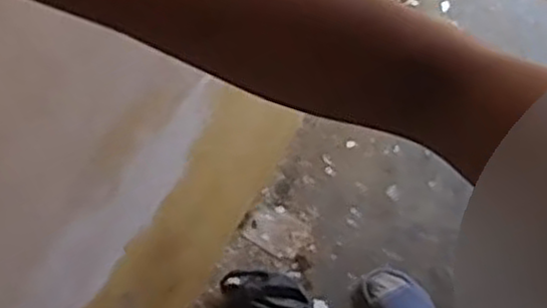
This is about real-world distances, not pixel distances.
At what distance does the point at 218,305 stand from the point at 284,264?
0.163 metres

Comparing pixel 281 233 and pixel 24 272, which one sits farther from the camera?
pixel 281 233

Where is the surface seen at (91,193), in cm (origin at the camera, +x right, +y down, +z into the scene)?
(-21.5, 4.6, 94.0)

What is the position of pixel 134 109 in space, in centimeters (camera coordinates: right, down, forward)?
(-16.1, -5.2, 91.4)

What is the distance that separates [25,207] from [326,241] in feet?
3.015

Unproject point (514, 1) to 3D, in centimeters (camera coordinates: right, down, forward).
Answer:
(58.0, -36.8, 179.2)

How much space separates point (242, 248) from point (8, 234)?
0.886m

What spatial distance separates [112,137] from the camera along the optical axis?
35.84 inches

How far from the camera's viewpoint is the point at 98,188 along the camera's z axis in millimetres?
947

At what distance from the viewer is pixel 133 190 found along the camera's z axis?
1055 mm

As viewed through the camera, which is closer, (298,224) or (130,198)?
(130,198)

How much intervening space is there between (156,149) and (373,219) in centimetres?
68.2

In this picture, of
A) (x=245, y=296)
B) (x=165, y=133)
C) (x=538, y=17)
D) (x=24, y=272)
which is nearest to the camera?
(x=24, y=272)

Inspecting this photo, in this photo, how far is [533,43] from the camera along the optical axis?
1779 mm

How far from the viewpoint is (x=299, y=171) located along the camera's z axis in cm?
164.2

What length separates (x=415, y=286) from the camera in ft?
5.014

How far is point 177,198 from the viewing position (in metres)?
1.186

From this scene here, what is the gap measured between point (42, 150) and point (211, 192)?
0.499 metres

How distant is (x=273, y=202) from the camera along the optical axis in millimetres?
1669

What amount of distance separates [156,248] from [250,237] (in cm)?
48.7

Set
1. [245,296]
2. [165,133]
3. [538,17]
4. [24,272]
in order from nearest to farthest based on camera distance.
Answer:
[24,272], [165,133], [245,296], [538,17]

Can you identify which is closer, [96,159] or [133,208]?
[96,159]

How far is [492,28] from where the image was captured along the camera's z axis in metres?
1.762
